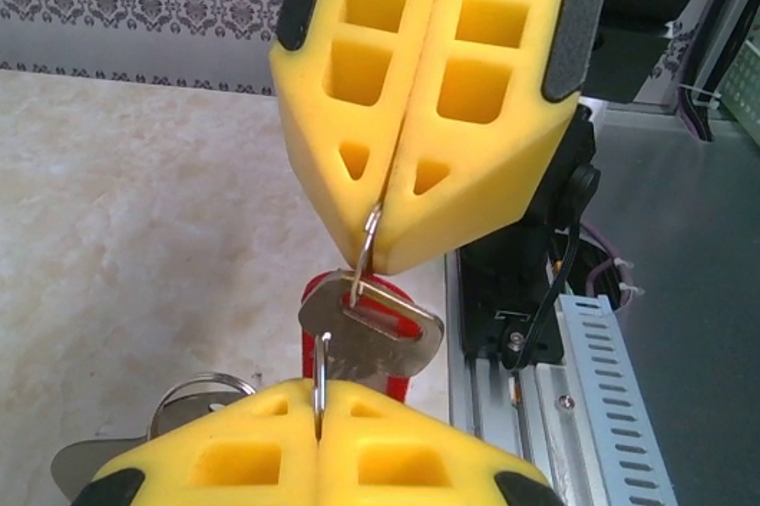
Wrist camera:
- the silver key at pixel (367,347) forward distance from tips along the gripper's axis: 1 centimeter
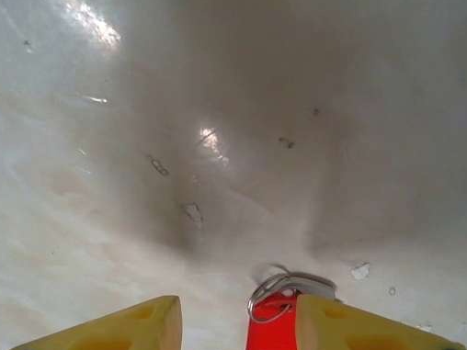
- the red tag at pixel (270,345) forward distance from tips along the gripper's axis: 2 centimeters
